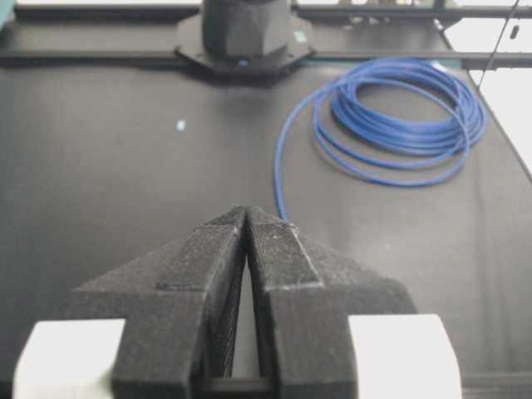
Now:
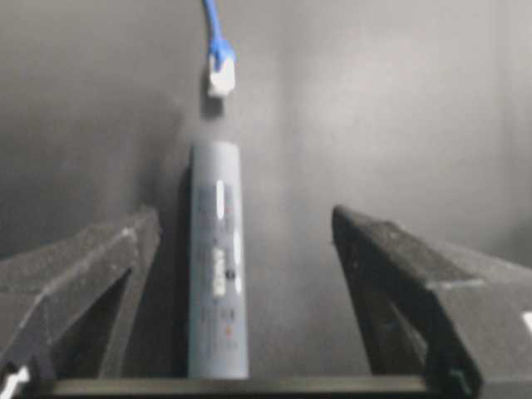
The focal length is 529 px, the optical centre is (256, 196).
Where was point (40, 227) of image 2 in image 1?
out of view
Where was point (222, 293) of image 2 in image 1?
out of view
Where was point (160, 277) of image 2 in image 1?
out of view
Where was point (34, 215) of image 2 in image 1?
out of view
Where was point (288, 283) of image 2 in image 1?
out of view
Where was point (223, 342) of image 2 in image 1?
out of view
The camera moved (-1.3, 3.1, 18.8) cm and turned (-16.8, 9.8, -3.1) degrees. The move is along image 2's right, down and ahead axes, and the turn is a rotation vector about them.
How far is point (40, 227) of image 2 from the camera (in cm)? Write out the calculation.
Same point in image 1: out of view, so can't triangulate
Depth ≈ 19.8 cm
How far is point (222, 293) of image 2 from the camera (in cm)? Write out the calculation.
Same point in image 1: out of view, so can't triangulate
Depth ≈ 17.6 cm
